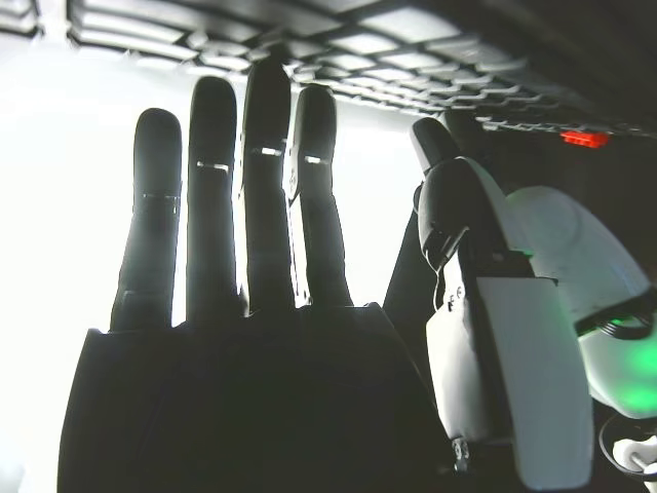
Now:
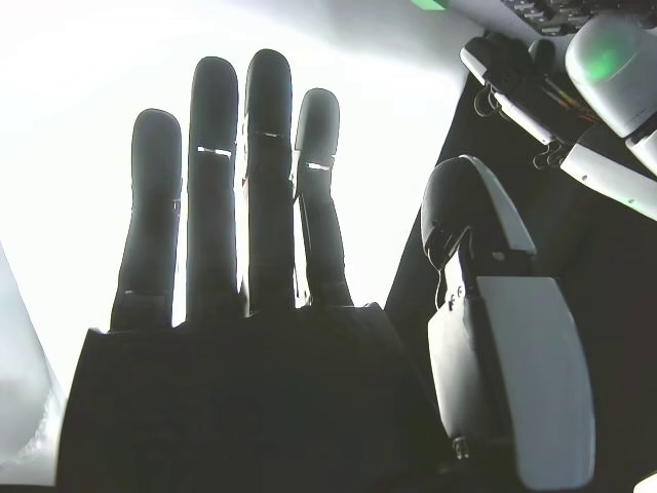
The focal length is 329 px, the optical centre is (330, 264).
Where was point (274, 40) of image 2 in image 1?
hidden
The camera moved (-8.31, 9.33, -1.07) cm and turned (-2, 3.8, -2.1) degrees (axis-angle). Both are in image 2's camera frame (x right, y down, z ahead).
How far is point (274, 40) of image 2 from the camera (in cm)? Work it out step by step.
Same point in image 1: hidden, so can't triangulate
Depth ≈ 34.3 cm
